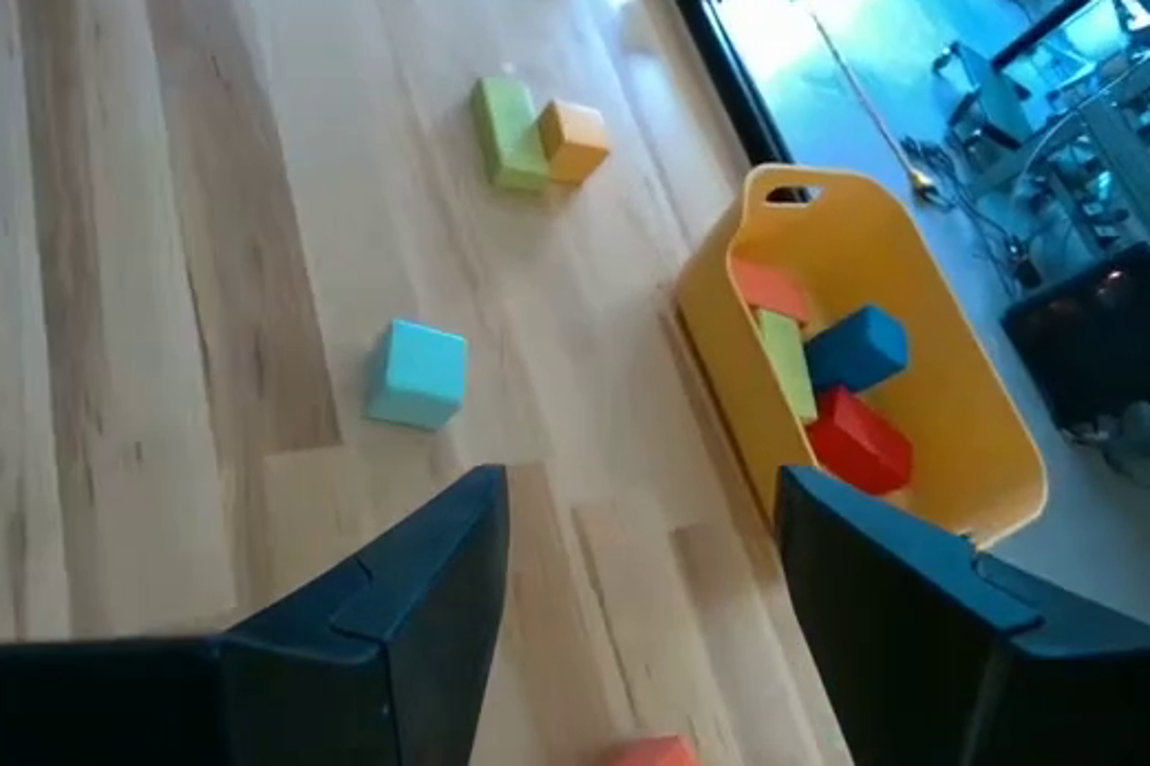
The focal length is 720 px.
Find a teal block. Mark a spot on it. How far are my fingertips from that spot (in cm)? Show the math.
Where the fingertips would meet: pixel (652, 493), depth ≈ 10.9 cm
Teal block: pixel (418, 378), depth ≈ 26.0 cm
Forward = object depth - fingertip depth = 26.0 - 10.9 = 15.1 cm
Right of the fingertips ≈ -7.0 cm
Down from the fingertips ≈ -1.6 cm
Straight-line distance = √(forward² + right² + down²) = √(15.1² + (-7.0)² + (-1.6)²) = 16.7 cm
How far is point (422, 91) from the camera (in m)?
0.365
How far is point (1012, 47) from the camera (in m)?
3.208
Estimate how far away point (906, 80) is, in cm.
292.1
